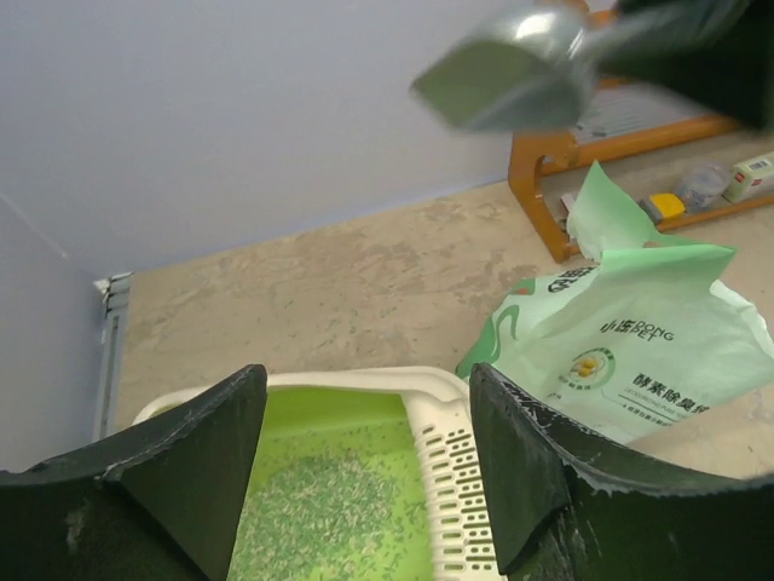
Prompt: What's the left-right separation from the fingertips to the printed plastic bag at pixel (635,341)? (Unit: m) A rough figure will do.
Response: It comes to 0.20 meters to the right.

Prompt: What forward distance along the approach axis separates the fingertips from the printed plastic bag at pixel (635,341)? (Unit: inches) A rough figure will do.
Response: 6 inches or so.

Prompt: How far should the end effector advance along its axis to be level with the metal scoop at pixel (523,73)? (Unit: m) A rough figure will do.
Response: 0.17 meters in the pointing direction.

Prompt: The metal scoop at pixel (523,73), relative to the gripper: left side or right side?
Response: right

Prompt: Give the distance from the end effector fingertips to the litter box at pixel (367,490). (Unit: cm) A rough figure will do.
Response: 42 centimeters.

